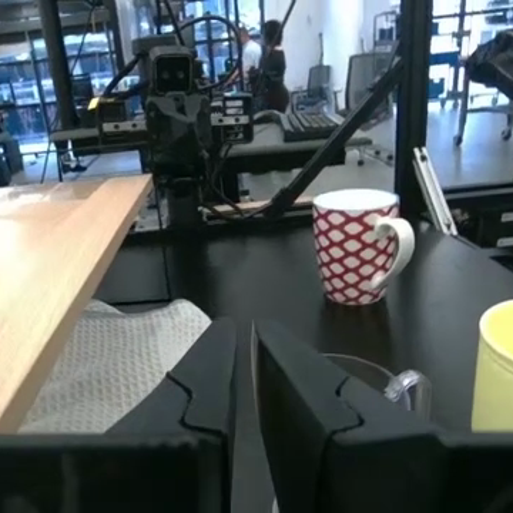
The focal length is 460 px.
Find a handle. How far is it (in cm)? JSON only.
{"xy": [389, 225], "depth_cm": 41.8}
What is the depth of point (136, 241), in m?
0.727
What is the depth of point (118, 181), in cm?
47.7
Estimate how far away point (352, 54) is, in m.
4.556
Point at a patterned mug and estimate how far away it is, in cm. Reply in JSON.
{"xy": [364, 240], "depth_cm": 43.7}
